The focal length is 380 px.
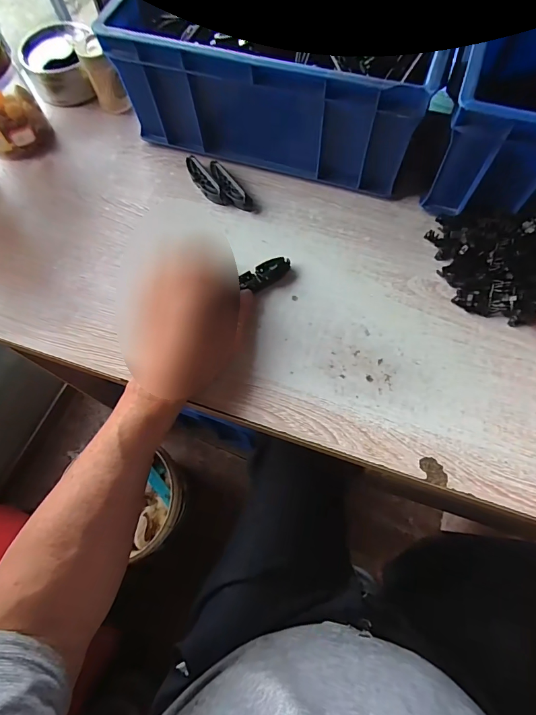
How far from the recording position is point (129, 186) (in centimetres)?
46.7

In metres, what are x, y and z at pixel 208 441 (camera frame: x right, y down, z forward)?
(-0.170, 0.240, 1.077)

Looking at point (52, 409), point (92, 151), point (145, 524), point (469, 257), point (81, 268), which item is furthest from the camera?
point (52, 409)

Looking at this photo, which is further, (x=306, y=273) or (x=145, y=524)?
(x=145, y=524)

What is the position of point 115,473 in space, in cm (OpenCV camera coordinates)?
(-12.4, 9.4, 30.7)

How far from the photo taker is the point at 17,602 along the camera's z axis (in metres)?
0.267

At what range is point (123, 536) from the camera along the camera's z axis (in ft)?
1.037

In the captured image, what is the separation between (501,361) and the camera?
367 mm

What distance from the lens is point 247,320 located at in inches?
14.77

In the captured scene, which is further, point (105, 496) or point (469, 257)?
point (469, 257)

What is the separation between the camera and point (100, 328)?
1.291 feet

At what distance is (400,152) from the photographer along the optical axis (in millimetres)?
384

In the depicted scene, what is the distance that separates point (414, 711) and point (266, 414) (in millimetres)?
241

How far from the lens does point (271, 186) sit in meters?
0.459

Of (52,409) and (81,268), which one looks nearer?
(81,268)

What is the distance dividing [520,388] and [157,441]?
33.4cm

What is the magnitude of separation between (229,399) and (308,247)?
0.192m

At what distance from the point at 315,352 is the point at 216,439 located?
0.768 m

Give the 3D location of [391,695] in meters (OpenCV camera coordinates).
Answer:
(0.092, 0.251, 0.281)

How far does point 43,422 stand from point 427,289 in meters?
1.062

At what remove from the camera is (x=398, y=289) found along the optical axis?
0.399 metres

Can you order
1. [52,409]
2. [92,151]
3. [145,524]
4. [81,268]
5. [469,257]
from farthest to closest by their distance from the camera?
1. [52,409]
2. [145,524]
3. [92,151]
4. [81,268]
5. [469,257]

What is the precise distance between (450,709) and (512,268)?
38.5 cm
